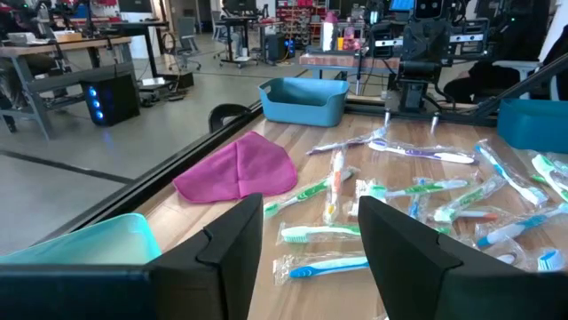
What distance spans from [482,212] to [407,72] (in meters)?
0.41

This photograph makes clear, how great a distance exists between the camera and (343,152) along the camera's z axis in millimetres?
538

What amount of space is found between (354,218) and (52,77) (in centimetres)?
368.5

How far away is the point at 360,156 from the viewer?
525 millimetres

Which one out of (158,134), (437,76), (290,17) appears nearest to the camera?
(437,76)

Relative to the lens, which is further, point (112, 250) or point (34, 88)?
point (34, 88)

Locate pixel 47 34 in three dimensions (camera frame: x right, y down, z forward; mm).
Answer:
(-2139, -1157, 2555)

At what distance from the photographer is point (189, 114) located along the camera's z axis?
3581 mm

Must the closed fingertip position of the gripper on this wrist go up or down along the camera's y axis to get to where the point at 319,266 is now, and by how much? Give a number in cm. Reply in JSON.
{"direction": "down", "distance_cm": 8.5}

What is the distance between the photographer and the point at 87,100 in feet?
10.37

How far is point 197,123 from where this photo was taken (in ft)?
10.80

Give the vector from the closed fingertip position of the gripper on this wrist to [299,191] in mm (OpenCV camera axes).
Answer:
(9, 21, 305)

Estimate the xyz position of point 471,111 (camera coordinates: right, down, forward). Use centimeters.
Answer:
(44.1, -12.3, 67.7)

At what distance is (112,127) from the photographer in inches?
125.84

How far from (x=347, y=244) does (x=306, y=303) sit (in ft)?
0.29

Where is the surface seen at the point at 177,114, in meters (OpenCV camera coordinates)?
(-1.348, -0.613, 3.585)

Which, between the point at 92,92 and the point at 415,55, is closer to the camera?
the point at 415,55

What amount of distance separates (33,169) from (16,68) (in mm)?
1081

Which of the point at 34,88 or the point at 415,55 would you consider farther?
the point at 34,88

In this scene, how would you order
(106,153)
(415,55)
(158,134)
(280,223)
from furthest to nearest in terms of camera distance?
(158,134) > (106,153) > (415,55) > (280,223)

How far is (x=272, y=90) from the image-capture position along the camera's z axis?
2.480 feet

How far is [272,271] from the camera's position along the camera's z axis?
29.3cm

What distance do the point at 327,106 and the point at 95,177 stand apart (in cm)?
228.0

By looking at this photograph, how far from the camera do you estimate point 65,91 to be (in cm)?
341.4

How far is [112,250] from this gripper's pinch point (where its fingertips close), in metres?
0.25

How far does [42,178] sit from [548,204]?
2926mm

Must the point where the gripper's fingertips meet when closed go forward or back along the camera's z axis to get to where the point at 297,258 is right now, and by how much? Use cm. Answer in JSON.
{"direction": "forward", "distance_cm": 19.4}
